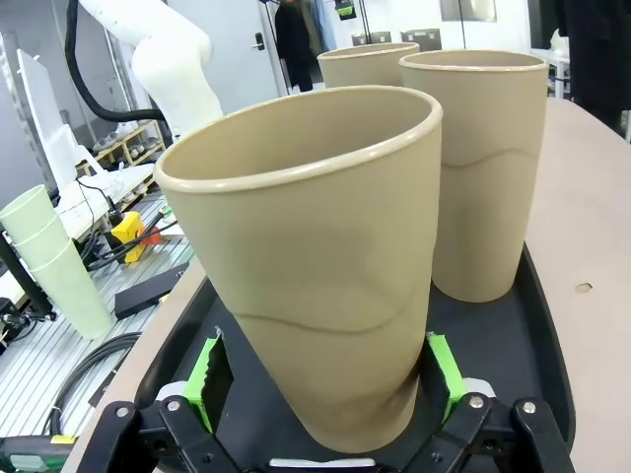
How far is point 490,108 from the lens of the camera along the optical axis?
0.14 metres

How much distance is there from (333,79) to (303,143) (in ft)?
0.52

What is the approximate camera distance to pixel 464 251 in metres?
0.21

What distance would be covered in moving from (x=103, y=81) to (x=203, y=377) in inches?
148.27

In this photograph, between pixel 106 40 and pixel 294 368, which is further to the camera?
pixel 106 40

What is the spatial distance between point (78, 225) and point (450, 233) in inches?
33.77

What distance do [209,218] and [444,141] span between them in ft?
0.44

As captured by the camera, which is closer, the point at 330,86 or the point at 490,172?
the point at 490,172

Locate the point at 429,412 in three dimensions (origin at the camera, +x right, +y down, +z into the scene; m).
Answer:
(0.059, 0.090, 0.173)

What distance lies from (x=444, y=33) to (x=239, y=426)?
3.94 metres

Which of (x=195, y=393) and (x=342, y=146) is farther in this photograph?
(x=342, y=146)

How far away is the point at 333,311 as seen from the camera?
9.5cm

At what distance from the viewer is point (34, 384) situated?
1.361 ft

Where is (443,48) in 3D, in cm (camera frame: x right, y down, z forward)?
(128.0, -205.9, 320.1)

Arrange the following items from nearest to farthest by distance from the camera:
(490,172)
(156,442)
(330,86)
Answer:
1. (156,442)
2. (490,172)
3. (330,86)

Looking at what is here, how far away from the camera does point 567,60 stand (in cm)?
191.7

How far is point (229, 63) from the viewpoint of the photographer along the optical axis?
362.5 centimetres

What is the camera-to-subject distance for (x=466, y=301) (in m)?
0.23

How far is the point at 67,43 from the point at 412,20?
350.4 cm

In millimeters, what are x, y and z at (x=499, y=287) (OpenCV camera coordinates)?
(121, 28, 221)

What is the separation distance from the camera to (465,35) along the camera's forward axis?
306.6 cm

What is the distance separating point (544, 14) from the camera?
2.68 meters

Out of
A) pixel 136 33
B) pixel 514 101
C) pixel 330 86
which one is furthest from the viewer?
pixel 136 33
